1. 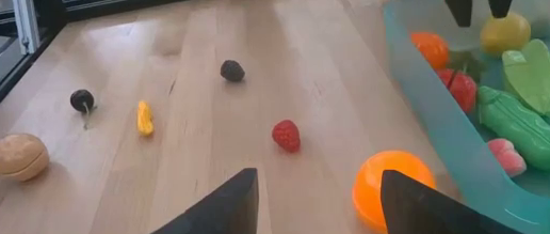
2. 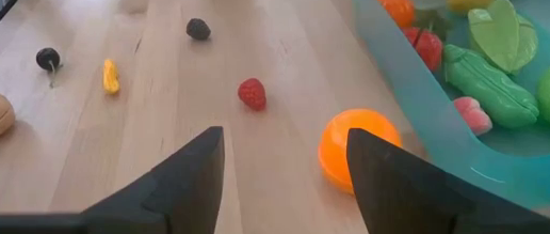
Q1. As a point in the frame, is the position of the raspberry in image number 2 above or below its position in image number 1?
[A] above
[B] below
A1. A

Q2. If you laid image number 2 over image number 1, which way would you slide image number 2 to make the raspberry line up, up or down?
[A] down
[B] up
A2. A

